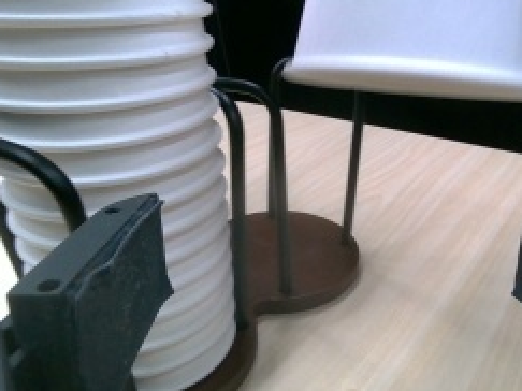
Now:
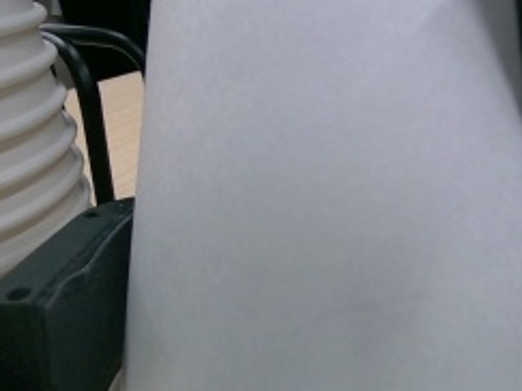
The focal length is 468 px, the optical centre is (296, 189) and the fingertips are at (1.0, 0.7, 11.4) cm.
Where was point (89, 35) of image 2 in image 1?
[233, 85]
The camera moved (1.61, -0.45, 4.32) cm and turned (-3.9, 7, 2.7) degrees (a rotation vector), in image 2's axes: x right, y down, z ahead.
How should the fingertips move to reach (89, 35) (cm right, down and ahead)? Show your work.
Same point in image 1: (233, 85)
Lens distortion: small
Corrected for the turn = (233, 85) rotated by (3.9, -7, -2.7) degrees = (166, 52)
Disparity in x = 166 − 89 = 77 px
Pixels from centre = 166 − 296 = -130 px
Depth = (focal length × move right − pixels from centre × move ahead) ÷ disparity = (468 × 1.61 − (-130) × 4.32) ÷ 77 = (753.48 − (-561.6)) ÷ 77 = 1315.08 ÷ 77 = 17.1 cm
Right of the camera ≈ -7.7 cm
Down from the camera ≈ -5.7 cm
From the fingertips = (right, down, depth) − fingertips = (-7.7, -5.7, 17.1) − (1.0, 0.7, 11.4) = (-8.7, -6.4, 5.7) cm
Between the fingers? no
